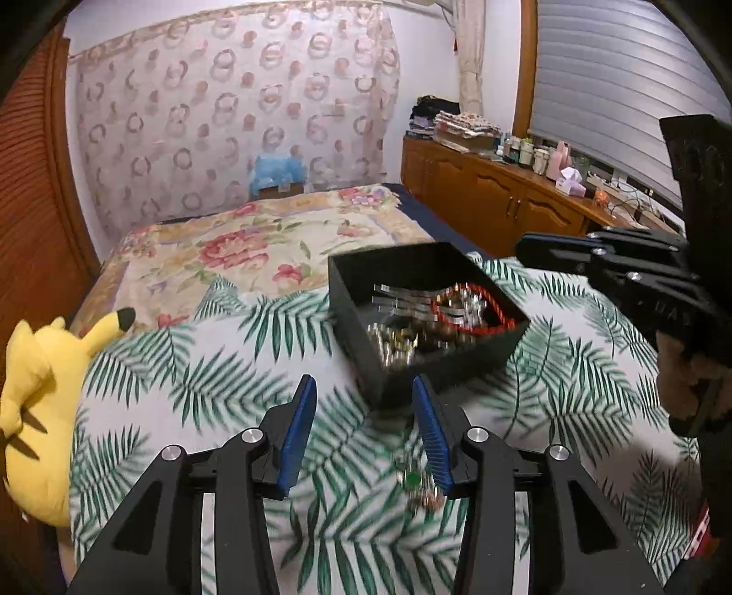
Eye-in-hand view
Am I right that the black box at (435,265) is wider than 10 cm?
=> Yes.
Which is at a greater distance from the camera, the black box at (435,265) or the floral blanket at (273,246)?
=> The floral blanket.
